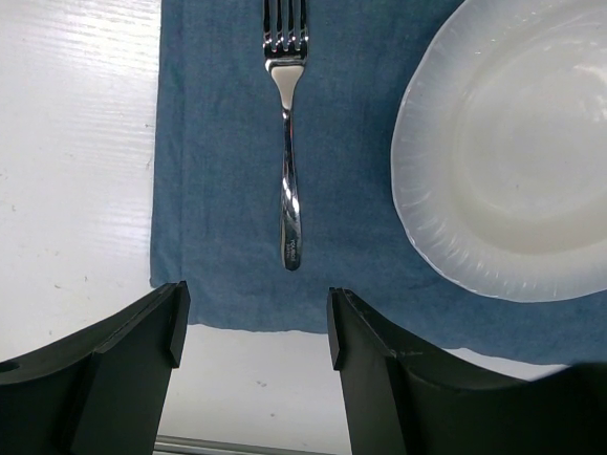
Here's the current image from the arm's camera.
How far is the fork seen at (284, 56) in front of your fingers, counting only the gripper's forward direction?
6.3 in
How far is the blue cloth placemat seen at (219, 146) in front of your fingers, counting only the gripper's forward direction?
5.5 in
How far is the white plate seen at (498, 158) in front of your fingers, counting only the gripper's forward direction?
5.1 in
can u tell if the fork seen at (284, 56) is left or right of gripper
right
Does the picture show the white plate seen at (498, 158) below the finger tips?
no
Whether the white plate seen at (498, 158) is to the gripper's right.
yes
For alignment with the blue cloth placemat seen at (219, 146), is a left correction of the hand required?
yes
